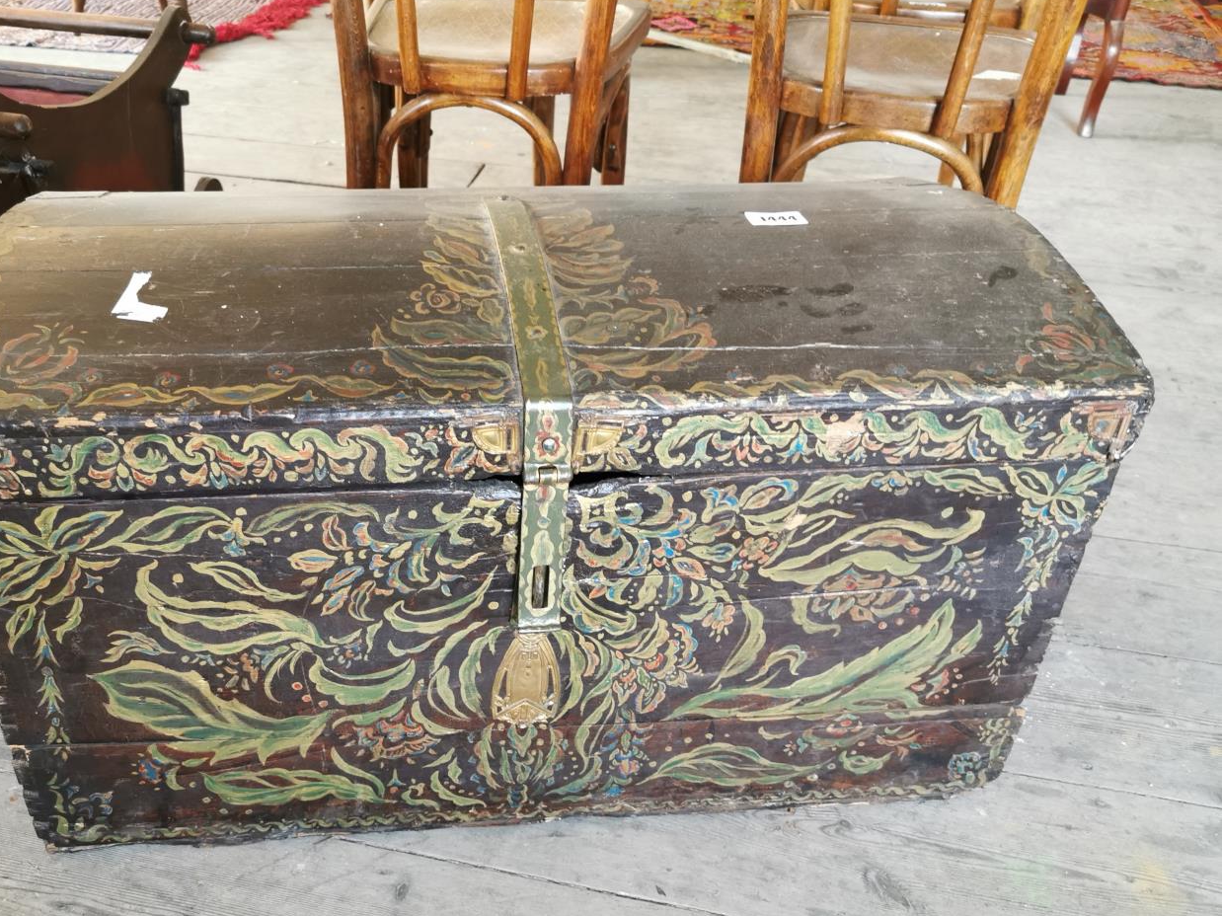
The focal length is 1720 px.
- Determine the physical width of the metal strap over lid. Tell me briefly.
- Close to 0.04 meters.
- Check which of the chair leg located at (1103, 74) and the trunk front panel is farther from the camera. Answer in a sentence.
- The chair leg is the more distant one.
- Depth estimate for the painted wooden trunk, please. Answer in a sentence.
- The painted wooden trunk sits about 1.54 meters away.
